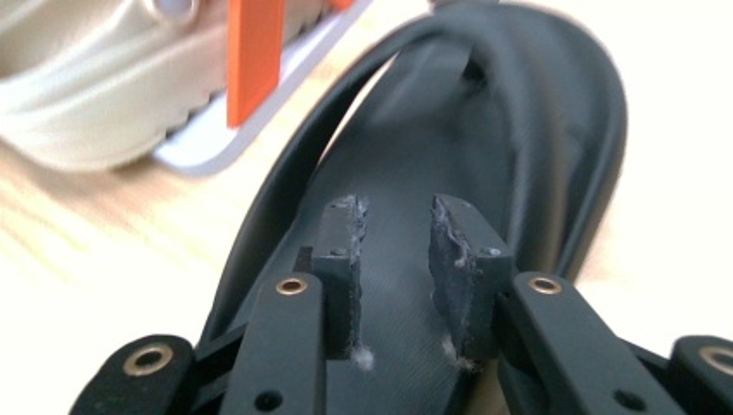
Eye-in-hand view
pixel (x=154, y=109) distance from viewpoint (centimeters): 18.6
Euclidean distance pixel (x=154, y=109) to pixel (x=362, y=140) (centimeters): 10.5
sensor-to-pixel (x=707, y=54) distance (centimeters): 18.2
